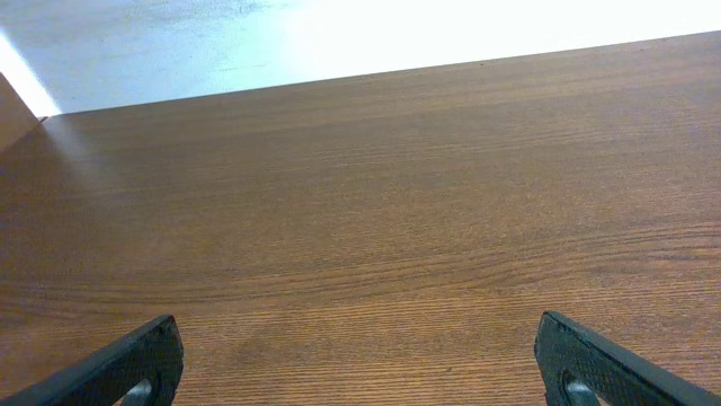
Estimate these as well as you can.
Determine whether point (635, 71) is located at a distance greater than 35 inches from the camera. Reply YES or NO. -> NO
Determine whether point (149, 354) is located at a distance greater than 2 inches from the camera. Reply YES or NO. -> YES
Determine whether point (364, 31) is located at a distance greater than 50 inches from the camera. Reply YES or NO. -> NO
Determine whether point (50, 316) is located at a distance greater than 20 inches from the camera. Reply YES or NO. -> NO
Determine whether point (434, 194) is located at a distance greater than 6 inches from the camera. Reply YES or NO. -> YES
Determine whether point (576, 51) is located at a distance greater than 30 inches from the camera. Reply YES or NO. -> NO
